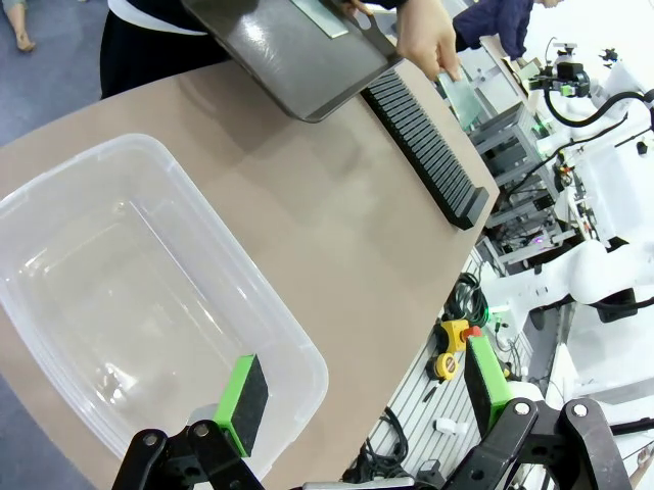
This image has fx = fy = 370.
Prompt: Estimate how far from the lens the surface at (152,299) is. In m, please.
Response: Approx. 0.381 metres

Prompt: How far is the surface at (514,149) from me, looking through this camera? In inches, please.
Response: Approx. 97.5 inches

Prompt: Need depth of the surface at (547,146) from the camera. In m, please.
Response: Approx. 2.244 metres

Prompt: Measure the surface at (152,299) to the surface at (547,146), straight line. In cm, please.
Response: Approx. 268.2 centimetres

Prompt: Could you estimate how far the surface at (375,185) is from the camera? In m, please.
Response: Approx. 0.692 metres

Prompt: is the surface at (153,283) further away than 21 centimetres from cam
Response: Yep

